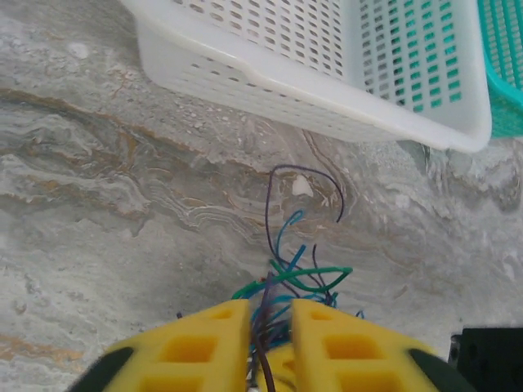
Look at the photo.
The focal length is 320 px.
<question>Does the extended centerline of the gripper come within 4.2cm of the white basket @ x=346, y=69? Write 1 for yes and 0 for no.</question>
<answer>0</answer>
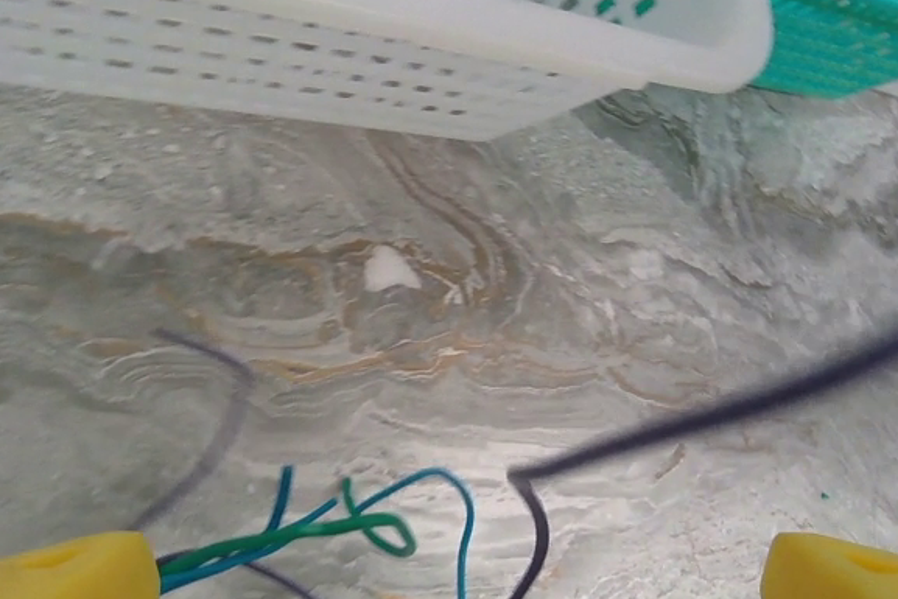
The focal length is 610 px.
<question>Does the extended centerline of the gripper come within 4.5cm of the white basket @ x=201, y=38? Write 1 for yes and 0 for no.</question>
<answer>0</answer>
